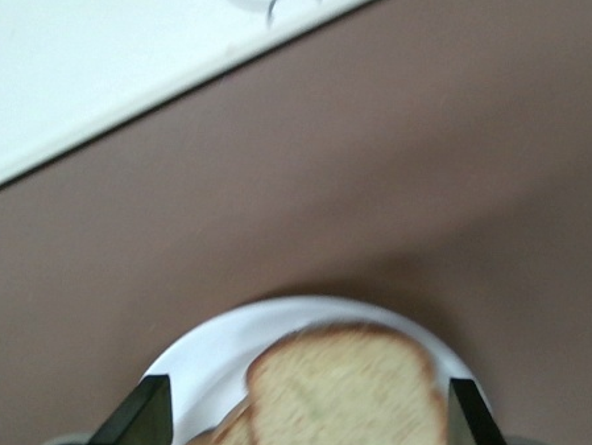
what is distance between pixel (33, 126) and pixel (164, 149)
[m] That's roughly 0.071 meters.
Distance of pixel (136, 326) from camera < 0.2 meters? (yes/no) No
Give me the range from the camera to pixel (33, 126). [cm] Roughly 29.1 centimeters from the viewpoint.
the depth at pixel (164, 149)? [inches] That's 11.5 inches.
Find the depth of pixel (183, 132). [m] Looks like 0.290 meters.
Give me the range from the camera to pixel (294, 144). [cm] Pixel (294, 144) sits about 28.7 centimeters away.
